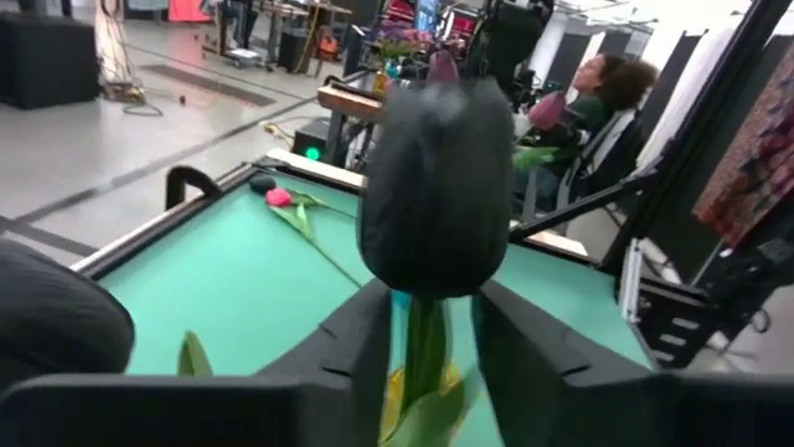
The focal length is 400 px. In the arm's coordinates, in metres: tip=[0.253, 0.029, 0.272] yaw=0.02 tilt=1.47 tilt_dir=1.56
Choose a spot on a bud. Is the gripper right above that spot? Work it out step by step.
Bud: pixel (433, 186)
Where the gripper would land: (436, 296)
Gap right in the image ≈ -0.011 m
Gap up in the image ≈ -0.006 m (as if seen from straight overhead; perspective puts the point's pixel above the landing spot)
Image right, in the arm's axes = (cos(yaw), sin(yaw)) = (cos(0.02), sin(0.02)) = (1.000, 0.020)
Image up, in the arm's axes = (-sin(yaw), cos(yaw)) = (-0.020, 1.000)
Move = gap right × image right + gap up × image up = -0.011 × (1.000, 0.020) + (-0.006) × (-0.020, 1.000) = (-0.011, -0.006) m
Target = tip + move = (0.253, 0.029) + (-0.011, -0.006) = (0.242, 0.023) m
Distance to move = √((-0.011)² + (-0.006)²) = 0.013 m
Lined up (within 0.02 m)? 0.013 < 0.02, so yes
